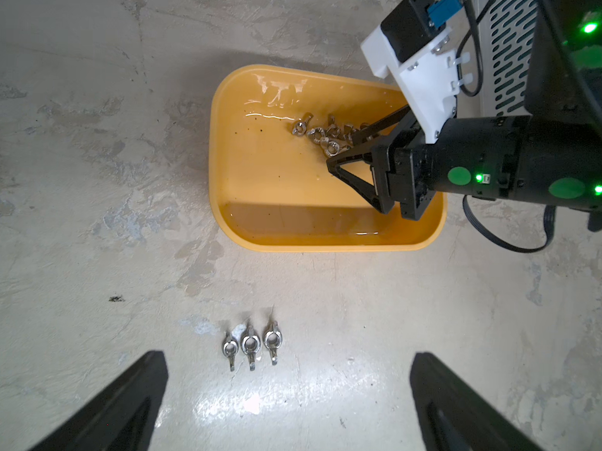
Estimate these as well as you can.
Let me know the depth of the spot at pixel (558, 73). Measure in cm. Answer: 13.5 cm from the camera.
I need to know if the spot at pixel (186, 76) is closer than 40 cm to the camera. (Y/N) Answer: Y.
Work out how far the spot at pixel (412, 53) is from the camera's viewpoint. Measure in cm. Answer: 18.0 cm from the camera.
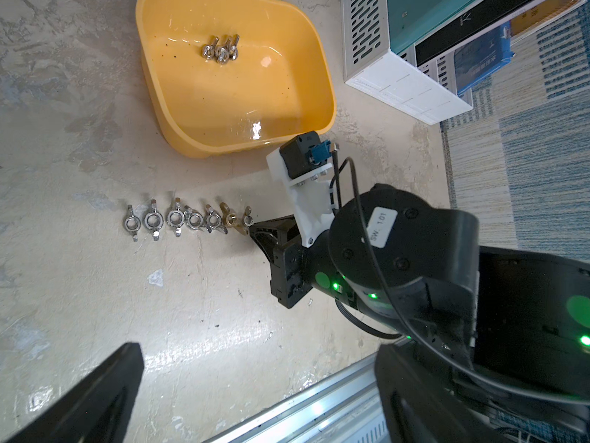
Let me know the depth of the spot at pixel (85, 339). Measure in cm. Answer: 20.8 cm from the camera.
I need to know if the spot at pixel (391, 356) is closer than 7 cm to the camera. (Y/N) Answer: N.
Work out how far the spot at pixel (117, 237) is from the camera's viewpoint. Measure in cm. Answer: 23.0 cm from the camera.
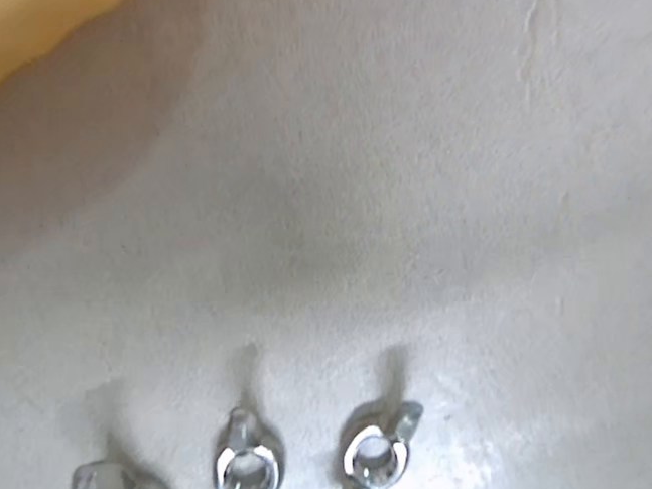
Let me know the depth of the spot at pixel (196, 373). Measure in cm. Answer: 16.4 cm from the camera.
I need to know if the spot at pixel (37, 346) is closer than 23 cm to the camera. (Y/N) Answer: Y.
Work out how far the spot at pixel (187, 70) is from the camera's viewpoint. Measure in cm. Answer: 15.4 cm from the camera.
